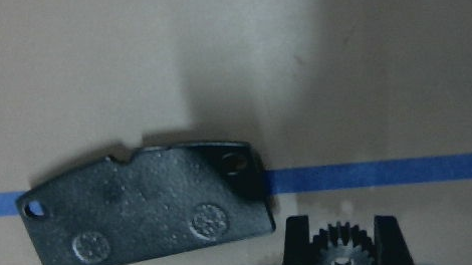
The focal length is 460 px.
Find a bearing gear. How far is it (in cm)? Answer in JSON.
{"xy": [343, 247], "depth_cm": 14.2}
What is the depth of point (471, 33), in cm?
15.6
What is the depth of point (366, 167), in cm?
17.0
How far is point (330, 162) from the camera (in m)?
0.170
